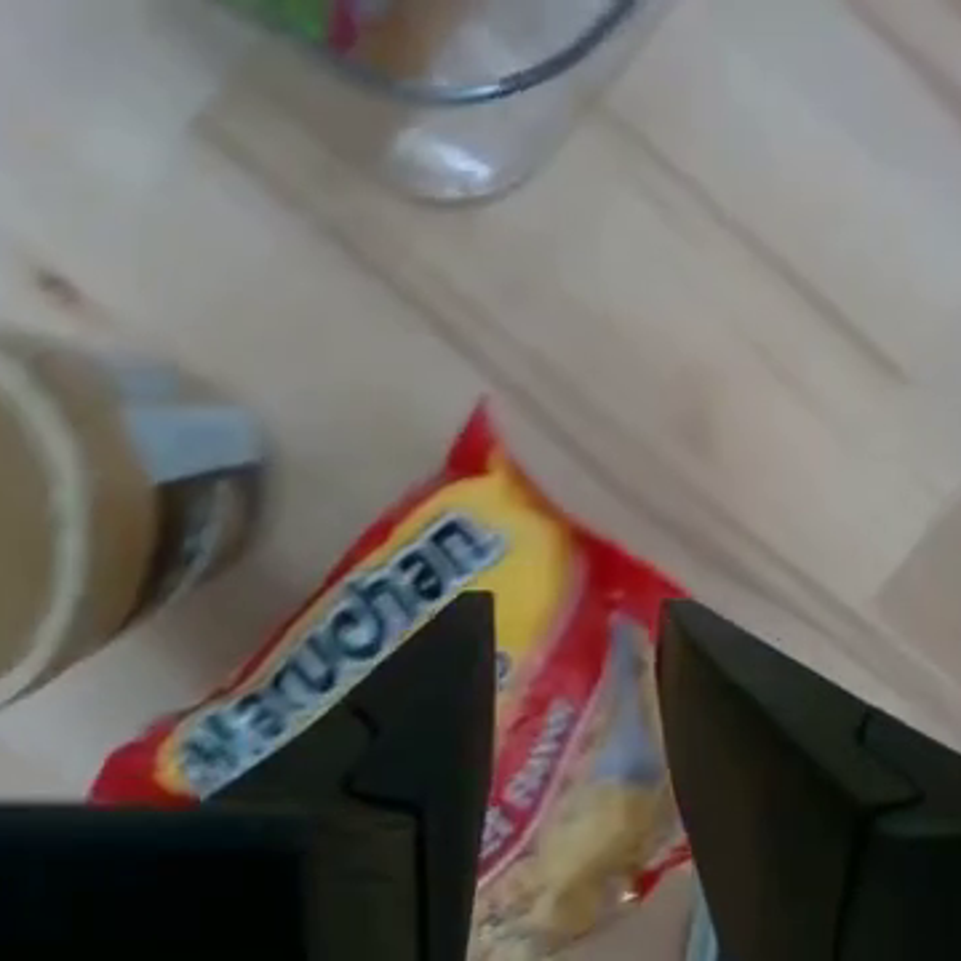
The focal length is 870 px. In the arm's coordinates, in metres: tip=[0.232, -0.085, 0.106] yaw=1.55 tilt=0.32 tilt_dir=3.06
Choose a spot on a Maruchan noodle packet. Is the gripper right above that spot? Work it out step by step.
Maruchan noodle packet: pixel (580, 831)
Going straight down, the gripper lands at: (543, 558)
Offset right in the picture ~ 0.009 m
Offset up in the picture ~ -0.061 m
Picture right, in the arm's axes = (cos(yaw), sin(yaw)) = (cos(1.55), sin(1.55)) = (0.021, 1.000)
Picture up, in the arm's axes = (-sin(yaw), cos(yaw)) = (-1.000, 0.021)
Move = offset right * picture right + offset up * picture up = 0.009 * (0.021, 1.000) + (-0.061) * (-1.000, 0.021) = (0.061, 0.008) m
Goal = tip + move = (0.232, -0.085) + (0.061, 0.008) = (0.293, -0.077) m
Distance to move = sqrt(0.061**2 + 0.008**2) = 0.062 m
Lined up (within 0.02 m)? 0.062 >= 0.02, so no
